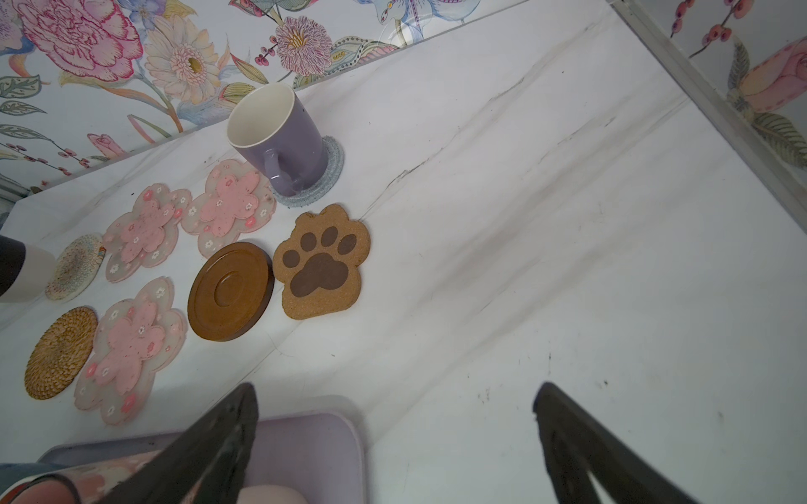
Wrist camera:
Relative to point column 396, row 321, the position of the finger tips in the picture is lower.
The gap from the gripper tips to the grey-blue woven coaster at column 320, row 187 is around 29.6 cm.
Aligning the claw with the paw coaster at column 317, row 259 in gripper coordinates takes 8.0 cm to the left and 7.3 cm down.
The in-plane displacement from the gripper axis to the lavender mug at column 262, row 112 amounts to 14.9 cm to the left and 6.1 cm up.
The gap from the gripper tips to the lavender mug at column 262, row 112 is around 34.0 cm.
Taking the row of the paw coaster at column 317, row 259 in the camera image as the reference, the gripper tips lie below it.
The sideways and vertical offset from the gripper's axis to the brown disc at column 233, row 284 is 18.2 cm to the left and 10.7 cm down.
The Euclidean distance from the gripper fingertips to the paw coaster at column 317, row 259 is 23.5 cm.
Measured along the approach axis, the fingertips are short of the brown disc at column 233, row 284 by 21.2 cm.
